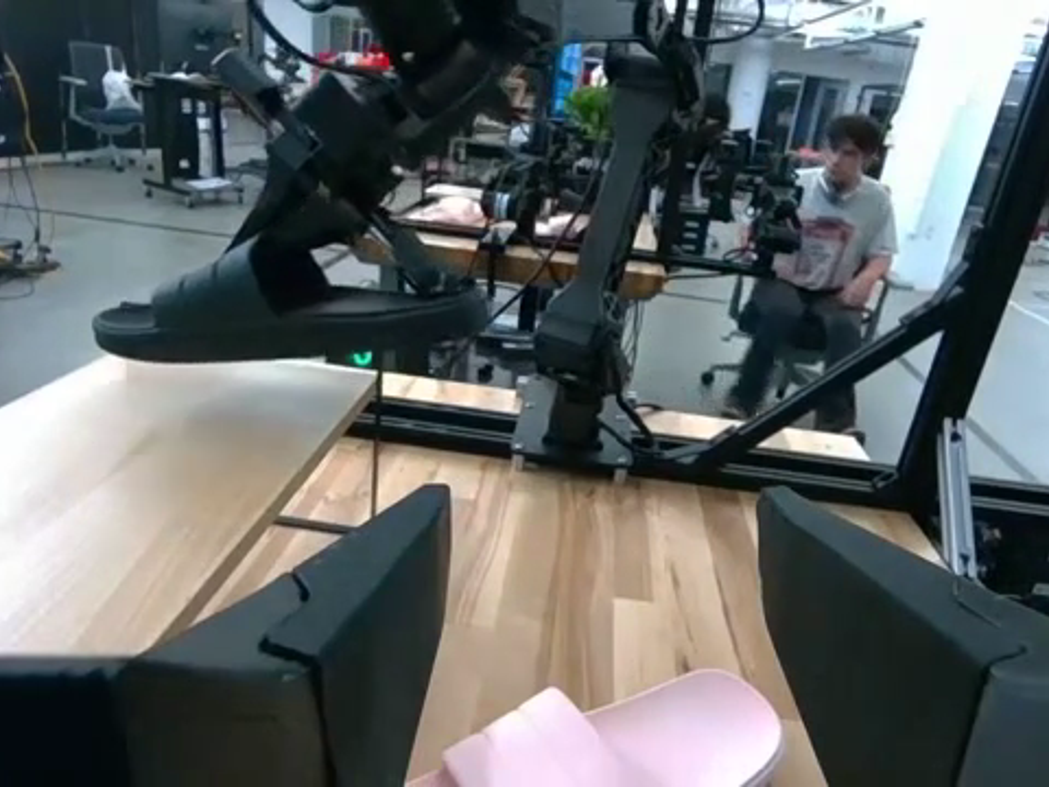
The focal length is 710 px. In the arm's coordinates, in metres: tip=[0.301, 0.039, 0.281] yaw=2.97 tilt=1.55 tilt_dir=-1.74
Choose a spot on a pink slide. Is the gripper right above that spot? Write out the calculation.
Pink slide: at (693, 733)
Where the gripper would land: below the image
Offset right in the image ≈ 0.101 m
Offset up in the image ≈ 0.219 m
Image right, in the arm's axes = (cos(yaw), sin(yaw)) = (cos(2.97), sin(2.97)) = (-0.985, 0.171)
Image up, in the arm's axes = (-sin(yaw), cos(yaw)) = (-0.171, -0.985)
Move = offset right × image right + offset up × image up = 0.101 × (-0.985, 0.171) + 0.219 × (-0.171, -0.985) = (-0.137, -0.198) m
Target = tip + move = (0.301, 0.039) + (-0.137, -0.198) = (0.164, -0.159) m
Distance to move = √((-0.137)² + (-0.198)²) = 0.241 m
Lined up (within 0.02 m)? 0.241 ≥ 0.02, so no
